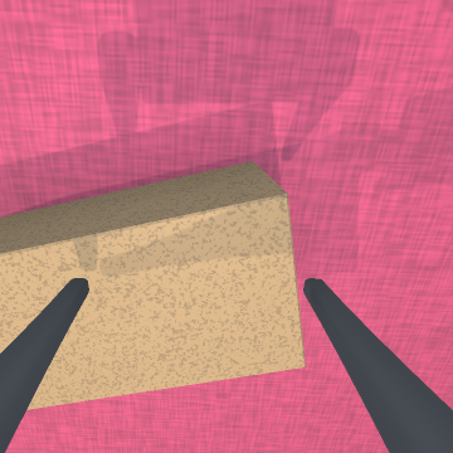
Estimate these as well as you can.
Right or left: which way to slide the gripper toward the spot at (218,86)?

Right

Within 2.9 centimetres, is the end effector aimed at the box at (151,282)? (yes/no)

Yes

Are the gripper and the spot at (137,186) aligned to within 1.9 centimetres? (yes/no)

No

